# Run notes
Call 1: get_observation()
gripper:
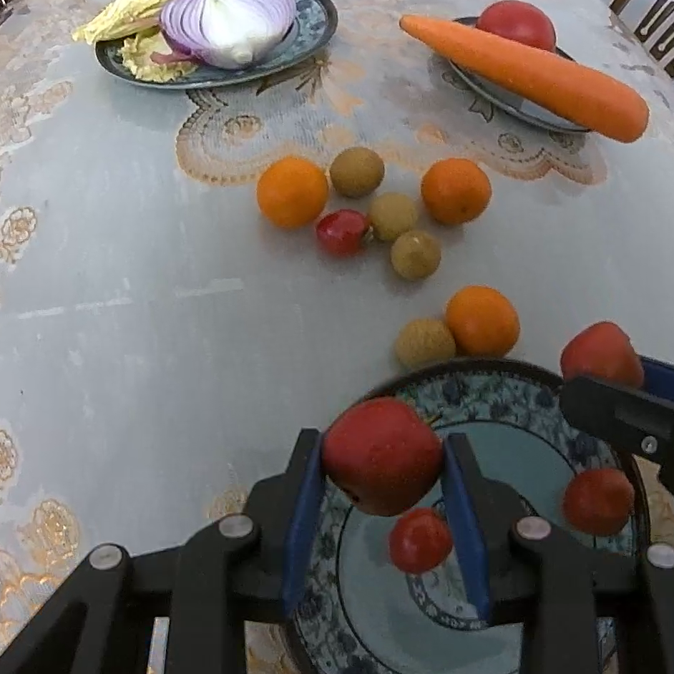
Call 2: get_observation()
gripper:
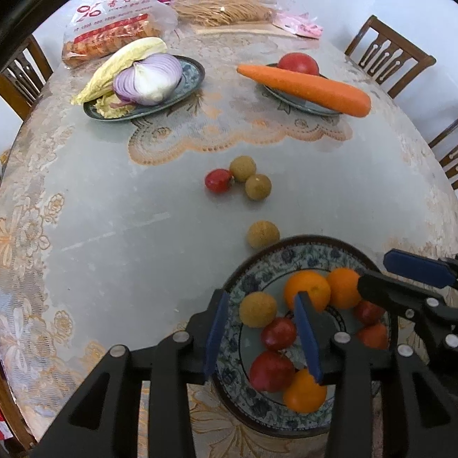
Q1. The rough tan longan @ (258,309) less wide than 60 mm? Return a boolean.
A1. true

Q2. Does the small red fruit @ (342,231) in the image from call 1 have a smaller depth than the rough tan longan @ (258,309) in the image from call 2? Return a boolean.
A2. false

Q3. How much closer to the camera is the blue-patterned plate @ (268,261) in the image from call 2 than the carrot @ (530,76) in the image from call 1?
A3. 72 mm

